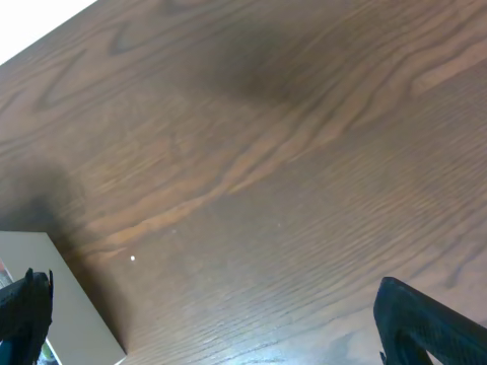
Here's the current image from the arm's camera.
For alignment with the box at (10, 251), what lateral step should the arm take in cm? Tell me briefly.
Best guess: 21.9 cm left.

For this image, determine the depth of the box at (10, 251). Report lengths in cm. Tell me briefly.
Close to 35.3 cm.

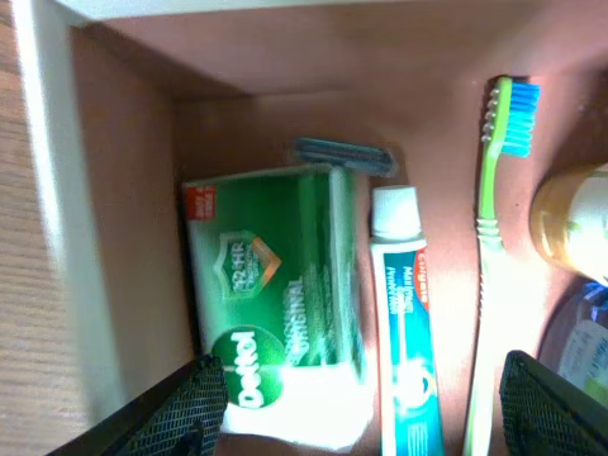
For alignment with the toothpaste tube at (409, 399), what lateral step should the arm take in cm? Tell me briefly.
Best guess: 2.5 cm right.

For this image, determine the depth of the green-and-white toothbrush at (514, 95). Report lengths in cm. Tell me briefly.
Close to 16.9 cm.

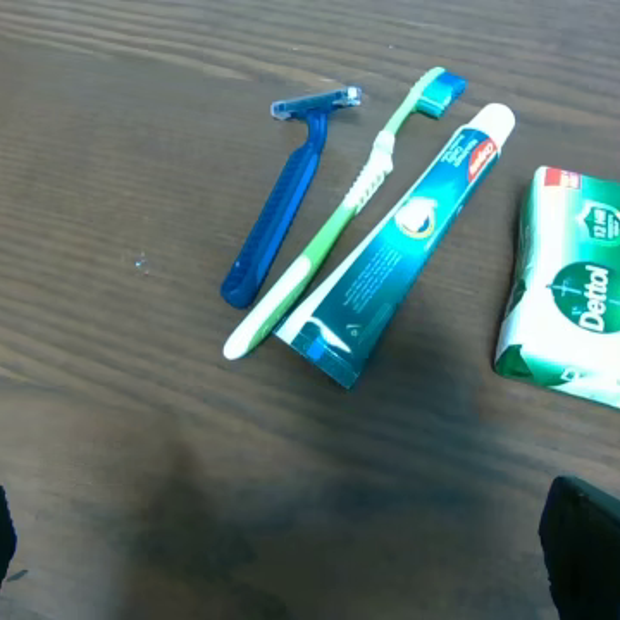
For alignment with the toothpaste tube at (333, 328), what lateral step should the arm take in cm? Tell me briefly.
Best guess: 2.6 cm right.

For this image, determine the depth of the blue razor at (310, 109). Report lengths in cm. Tell me briefly.
Close to 26.9 cm.

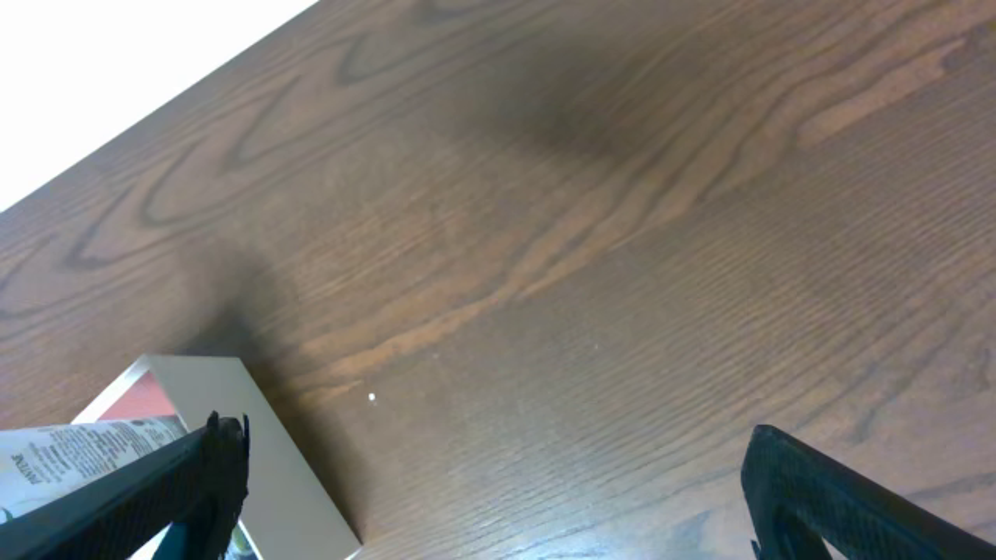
For alignment with the box at (181, 386), what lateral step should the arm take in cm? Tell me briefly.
Best guess: 22.0 cm left.

For this image, determine the depth of the box at (181, 386). Report lengths in cm. Tell me briefly.
Close to 35.0 cm.

